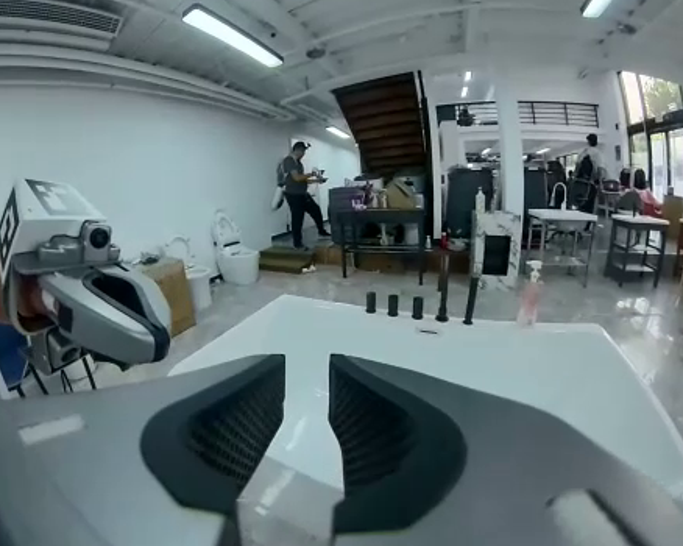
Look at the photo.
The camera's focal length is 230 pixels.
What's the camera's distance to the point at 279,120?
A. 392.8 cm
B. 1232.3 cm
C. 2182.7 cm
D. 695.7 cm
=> A. 392.8 cm
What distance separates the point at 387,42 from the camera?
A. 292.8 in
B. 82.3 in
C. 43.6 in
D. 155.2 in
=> B. 82.3 in
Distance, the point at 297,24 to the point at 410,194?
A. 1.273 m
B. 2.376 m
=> B. 2.376 m
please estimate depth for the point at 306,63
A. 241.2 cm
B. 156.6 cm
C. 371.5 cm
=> A. 241.2 cm
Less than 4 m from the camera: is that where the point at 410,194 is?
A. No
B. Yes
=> B. Yes
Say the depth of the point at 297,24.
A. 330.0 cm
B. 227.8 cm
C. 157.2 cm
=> C. 157.2 cm
